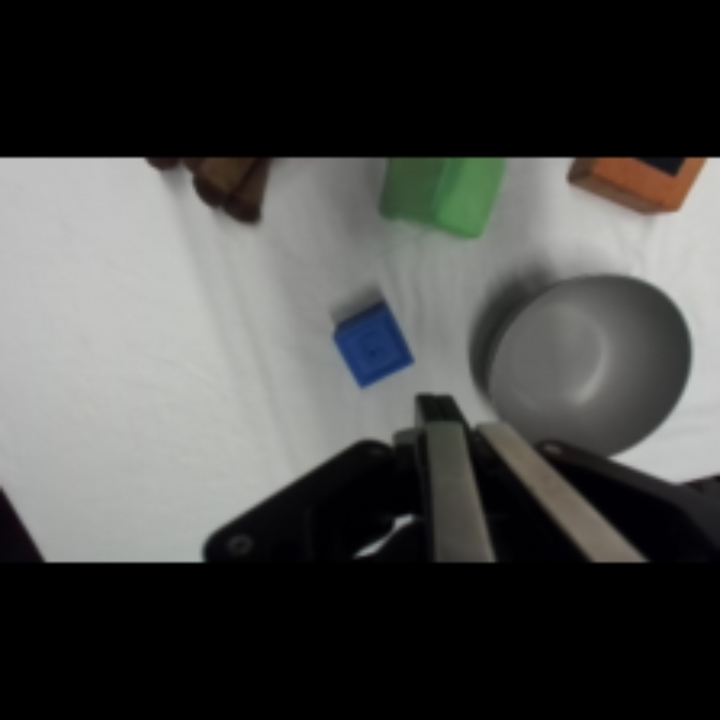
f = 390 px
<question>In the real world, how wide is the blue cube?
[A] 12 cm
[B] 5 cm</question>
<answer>[B] 5 cm</answer>
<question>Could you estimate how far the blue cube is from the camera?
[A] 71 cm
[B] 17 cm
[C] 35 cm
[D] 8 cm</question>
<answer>[C] 35 cm</answer>
